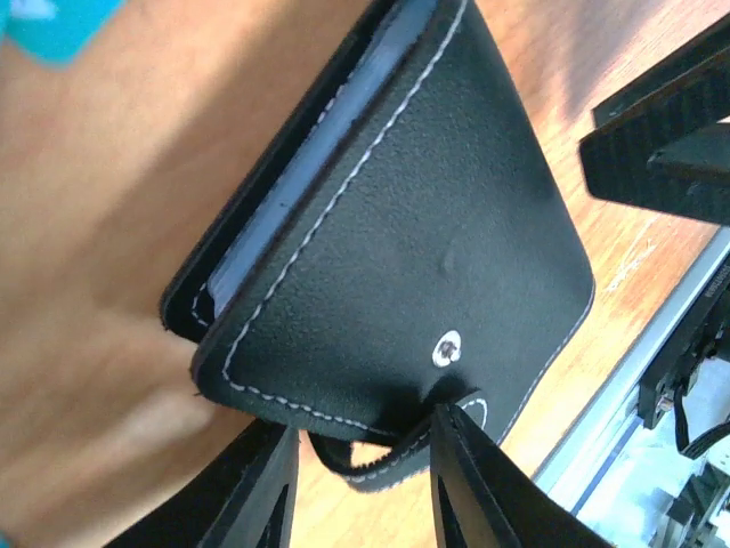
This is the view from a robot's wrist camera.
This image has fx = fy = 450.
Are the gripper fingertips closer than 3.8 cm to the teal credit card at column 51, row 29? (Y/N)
N
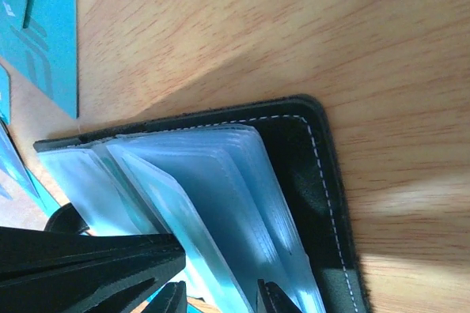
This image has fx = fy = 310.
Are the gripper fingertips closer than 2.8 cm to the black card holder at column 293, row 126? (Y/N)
N
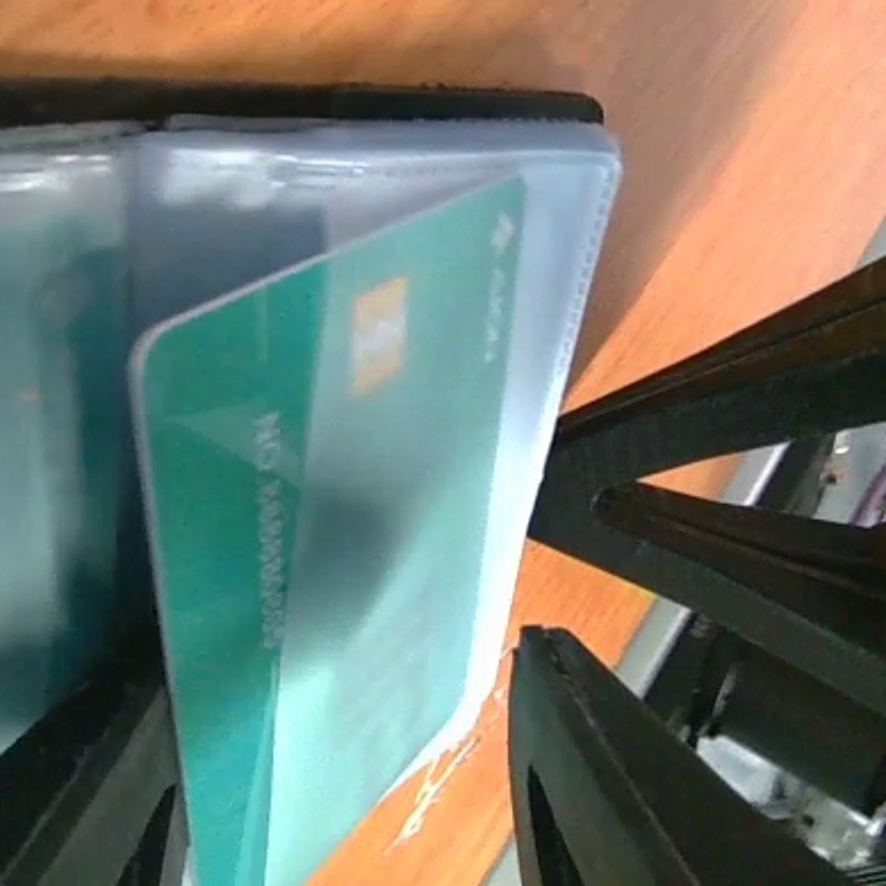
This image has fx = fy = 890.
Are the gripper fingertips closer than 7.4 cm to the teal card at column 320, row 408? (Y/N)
Y
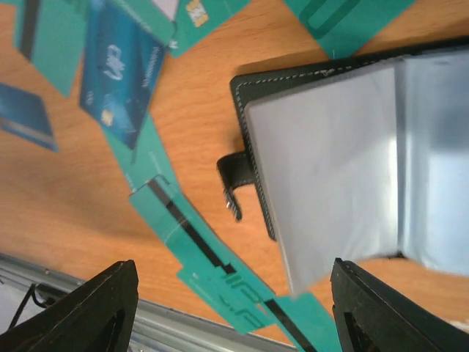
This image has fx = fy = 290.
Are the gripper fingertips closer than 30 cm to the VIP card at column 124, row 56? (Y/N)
Y
